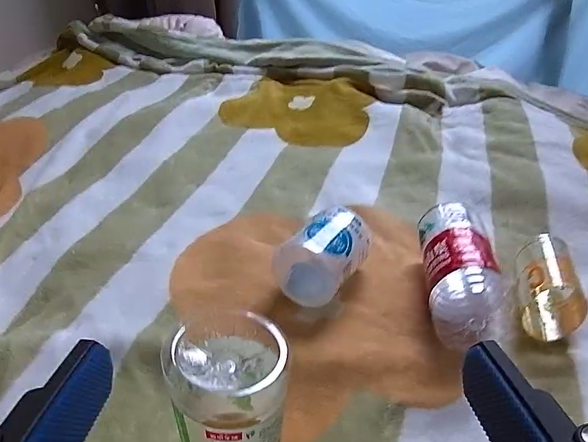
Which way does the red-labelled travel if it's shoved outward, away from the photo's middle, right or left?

Right

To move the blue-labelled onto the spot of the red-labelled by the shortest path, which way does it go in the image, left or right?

Right

